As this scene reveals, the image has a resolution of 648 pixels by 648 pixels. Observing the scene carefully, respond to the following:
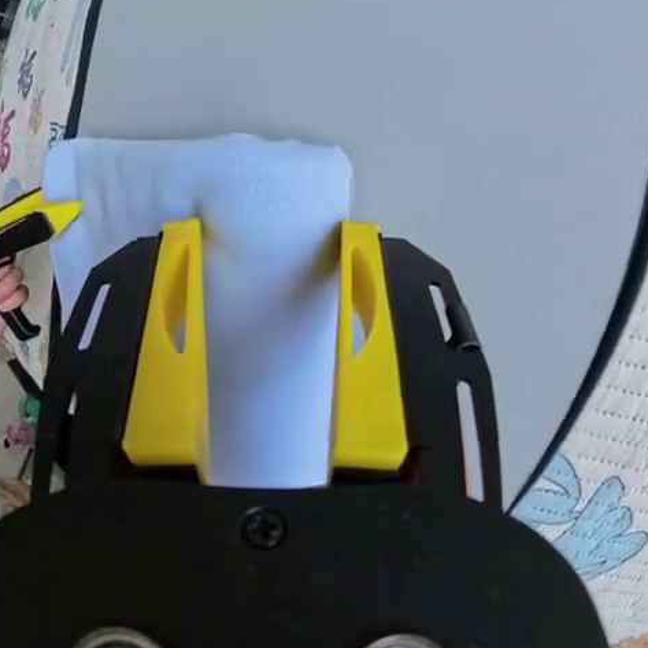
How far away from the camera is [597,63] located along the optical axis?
0.132 meters

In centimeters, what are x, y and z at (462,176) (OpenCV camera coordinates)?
(7.2, -7.1, 18.0)

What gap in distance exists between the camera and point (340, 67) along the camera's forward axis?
194 millimetres

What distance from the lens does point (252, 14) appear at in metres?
0.212

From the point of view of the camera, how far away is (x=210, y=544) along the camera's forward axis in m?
0.049

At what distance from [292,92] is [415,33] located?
8.7 cm

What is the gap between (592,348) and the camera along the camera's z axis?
0.175 meters

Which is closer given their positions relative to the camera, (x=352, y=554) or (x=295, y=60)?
(x=352, y=554)

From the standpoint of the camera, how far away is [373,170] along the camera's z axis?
0.203 m

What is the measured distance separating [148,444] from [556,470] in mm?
231

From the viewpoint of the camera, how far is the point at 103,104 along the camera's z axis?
317mm

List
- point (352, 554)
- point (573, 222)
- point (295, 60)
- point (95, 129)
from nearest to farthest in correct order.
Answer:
point (352, 554) < point (573, 222) < point (295, 60) < point (95, 129)

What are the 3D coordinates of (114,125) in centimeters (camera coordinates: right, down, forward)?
(-21.1, -19.3, 31.3)

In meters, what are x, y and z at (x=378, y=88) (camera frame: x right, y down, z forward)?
(0.034, -0.128, 0.187)

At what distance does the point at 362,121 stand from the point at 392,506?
199 mm

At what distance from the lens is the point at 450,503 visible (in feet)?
0.188

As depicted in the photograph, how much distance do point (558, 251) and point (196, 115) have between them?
0.870 feet

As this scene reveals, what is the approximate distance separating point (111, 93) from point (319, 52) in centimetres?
25.3

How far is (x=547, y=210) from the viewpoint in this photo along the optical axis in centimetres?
16.6

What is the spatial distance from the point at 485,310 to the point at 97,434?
7.23 inches

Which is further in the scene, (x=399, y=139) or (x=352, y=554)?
(x=399, y=139)

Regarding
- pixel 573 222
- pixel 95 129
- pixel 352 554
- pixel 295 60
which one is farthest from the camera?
pixel 95 129
